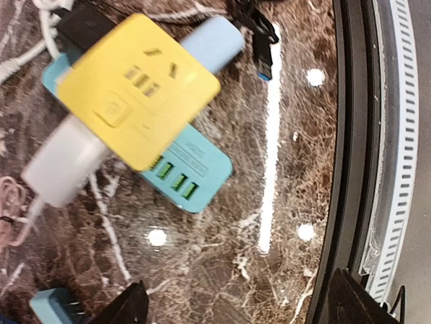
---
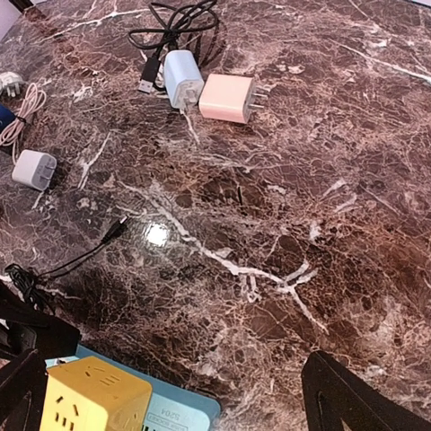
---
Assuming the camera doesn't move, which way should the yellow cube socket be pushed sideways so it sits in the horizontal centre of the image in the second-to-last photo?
Right.
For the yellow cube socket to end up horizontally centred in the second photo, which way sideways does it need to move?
Right.
